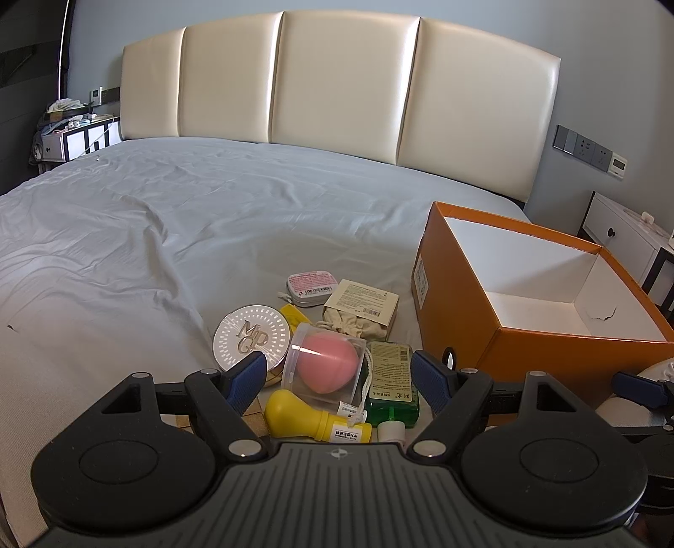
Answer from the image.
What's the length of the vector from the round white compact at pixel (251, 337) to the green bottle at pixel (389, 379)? 4.9 inches
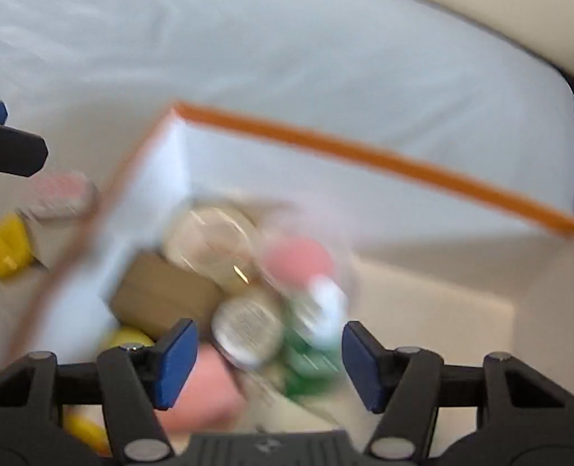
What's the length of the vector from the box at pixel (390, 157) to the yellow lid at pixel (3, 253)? 12.2 inches
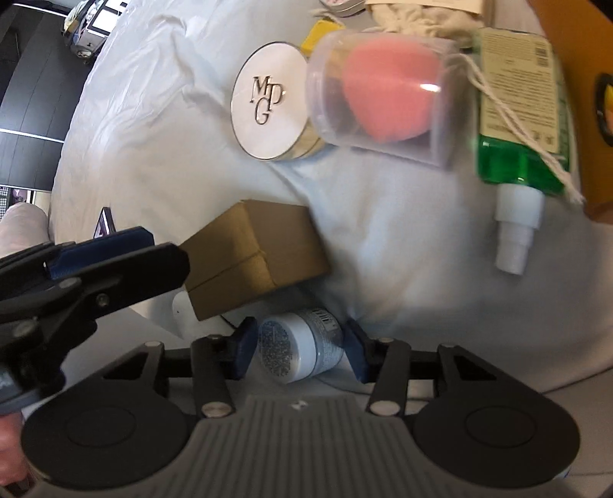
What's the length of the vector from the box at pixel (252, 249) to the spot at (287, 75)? 3.7 inches
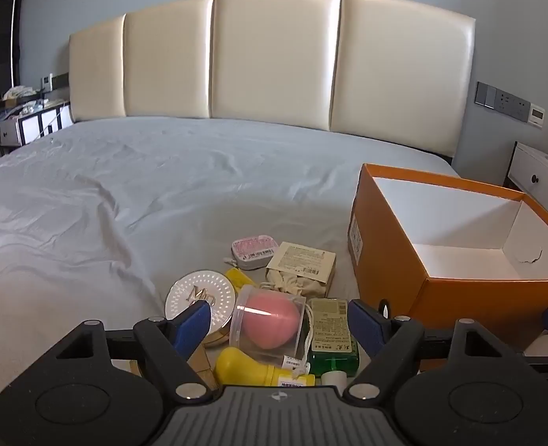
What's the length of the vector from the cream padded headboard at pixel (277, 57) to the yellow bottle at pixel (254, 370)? 39.8 inches
